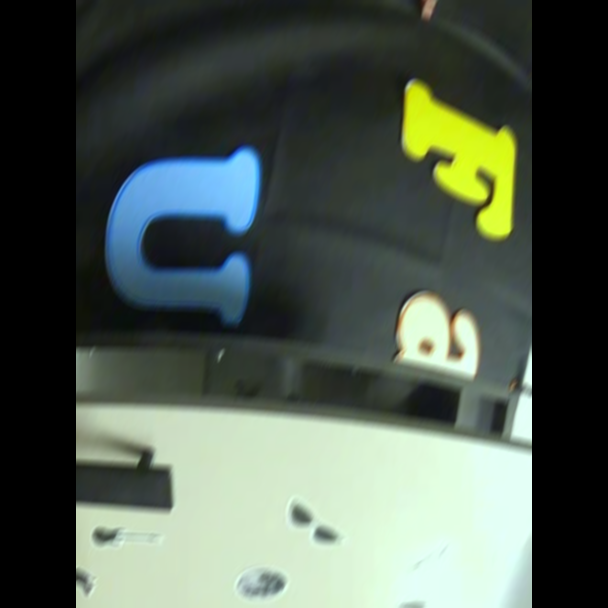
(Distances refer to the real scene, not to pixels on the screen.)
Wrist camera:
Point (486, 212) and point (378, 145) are 30 cm apart.
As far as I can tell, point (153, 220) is 81 cm from the camera.
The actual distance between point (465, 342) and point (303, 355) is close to 68 cm.
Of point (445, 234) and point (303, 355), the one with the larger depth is point (445, 234).
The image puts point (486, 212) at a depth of 91 cm.
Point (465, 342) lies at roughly 94 cm from the camera.
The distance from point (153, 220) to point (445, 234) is 65 cm.
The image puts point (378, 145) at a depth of 86 cm.
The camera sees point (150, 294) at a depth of 82 cm.
